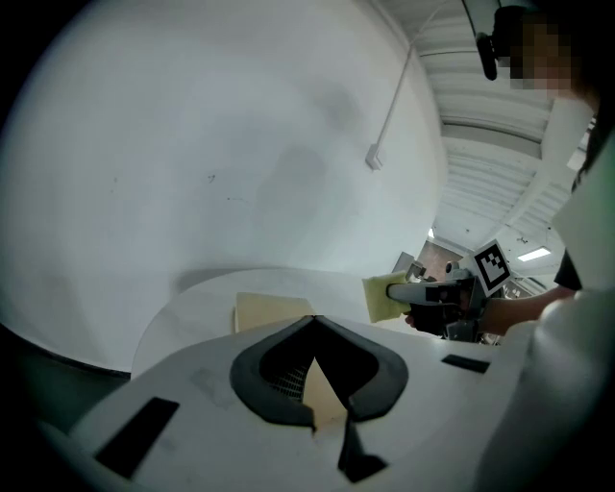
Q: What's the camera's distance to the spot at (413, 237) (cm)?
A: Roughly 140.3 centimetres from the viewpoint.
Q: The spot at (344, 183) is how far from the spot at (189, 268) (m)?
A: Close to 0.613 metres.
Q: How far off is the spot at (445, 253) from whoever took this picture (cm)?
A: Close to 447.0 centimetres.
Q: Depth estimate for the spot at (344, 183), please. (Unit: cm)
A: Estimated at 54.9 centimetres.
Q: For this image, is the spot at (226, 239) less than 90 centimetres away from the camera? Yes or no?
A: Yes.
